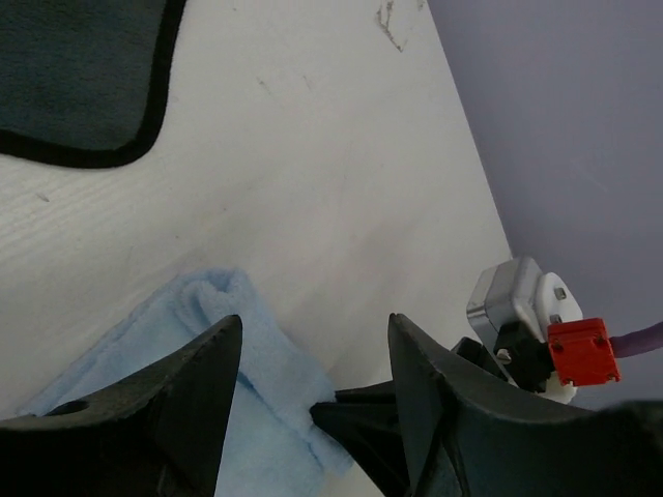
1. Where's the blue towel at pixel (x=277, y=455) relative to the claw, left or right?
Left
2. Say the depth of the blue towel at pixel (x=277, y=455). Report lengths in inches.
10 inches
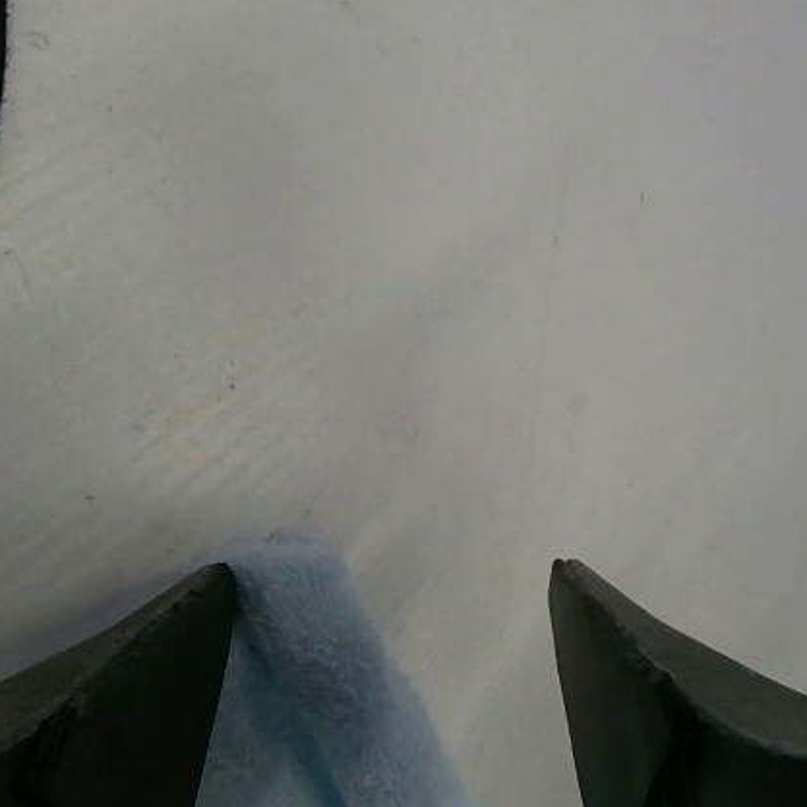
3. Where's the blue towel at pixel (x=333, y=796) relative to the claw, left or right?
Left
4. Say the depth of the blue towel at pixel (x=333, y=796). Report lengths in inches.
7 inches
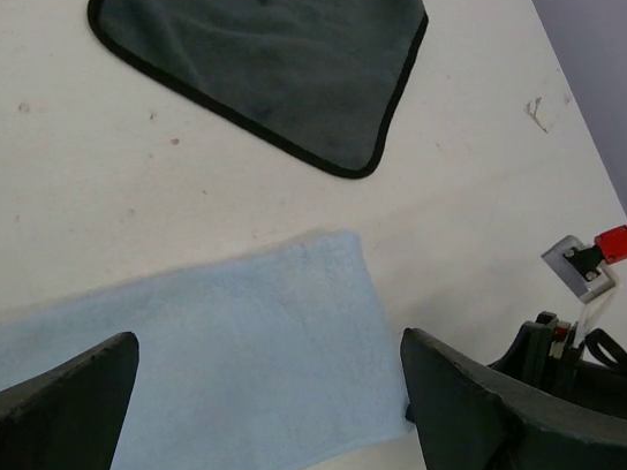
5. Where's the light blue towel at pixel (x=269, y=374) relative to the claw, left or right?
Left
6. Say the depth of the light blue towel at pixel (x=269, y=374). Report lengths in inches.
14 inches
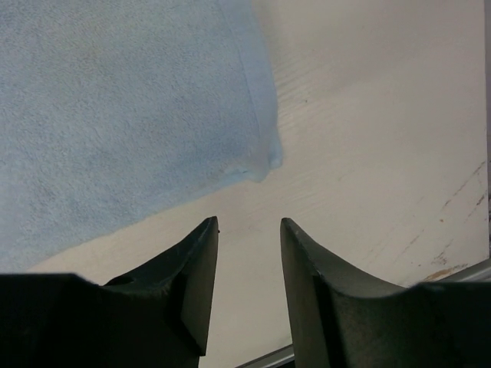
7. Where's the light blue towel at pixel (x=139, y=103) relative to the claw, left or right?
Left
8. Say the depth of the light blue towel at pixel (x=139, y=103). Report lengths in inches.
8 inches
